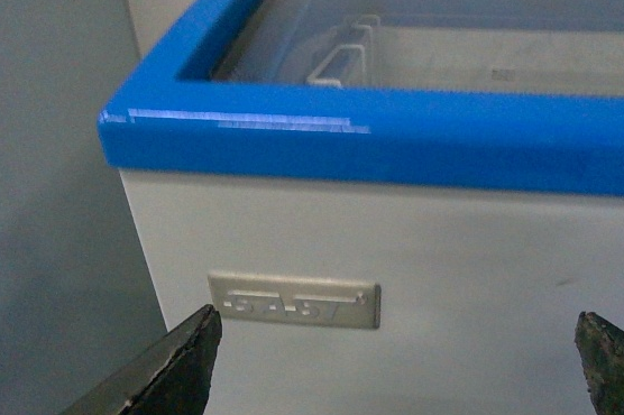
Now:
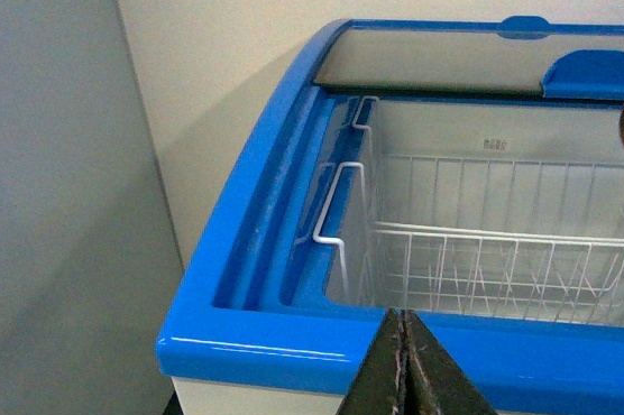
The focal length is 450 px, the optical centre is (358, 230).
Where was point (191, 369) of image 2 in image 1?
moved
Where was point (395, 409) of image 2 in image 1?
on the gripper
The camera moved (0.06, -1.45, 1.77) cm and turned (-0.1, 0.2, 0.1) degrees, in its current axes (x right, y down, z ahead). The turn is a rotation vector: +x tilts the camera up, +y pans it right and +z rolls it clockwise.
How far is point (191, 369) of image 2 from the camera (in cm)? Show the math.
Same point in image 1: it moved, so can't triangulate
Depth ≈ 20.4 cm
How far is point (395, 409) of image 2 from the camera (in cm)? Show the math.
Same point in image 1: it moves with the camera, so can't triangulate
Depth ≈ 6.9 cm
